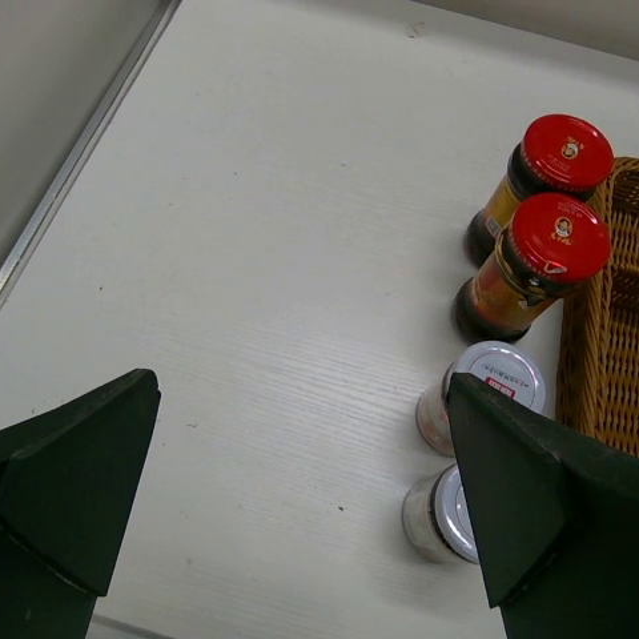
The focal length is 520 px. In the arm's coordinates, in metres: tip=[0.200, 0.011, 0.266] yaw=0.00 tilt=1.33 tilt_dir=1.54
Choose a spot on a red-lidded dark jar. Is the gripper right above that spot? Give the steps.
Red-lidded dark jar: pixel (563, 156)
Going straight down, the gripper lands at: (269, 498)
Gap right in the picture: about 0.189 m
Gap up in the picture: about 0.215 m
Picture right, in the arm's axes = (cos(yaw), sin(yaw)) = (cos(0.00), sin(0.00)) = (1.000, 0.000)
Picture up, in the arm's axes = (-sin(yaw), cos(yaw)) = (0.000, 1.000)
Move = gap right * picture right + gap up * picture up = 0.189 * (1.000, 0.000) + 0.215 * (0.000, 1.000) = (0.189, 0.215) m
Goal = tip + move = (0.200, 0.011) + (0.189, 0.215) = (0.389, 0.226) m
Distance to move = sqrt(0.189^2 + 0.215^2) = 0.286 m
Lined up (within 0.02 m)? 0.286 >= 0.02, so no
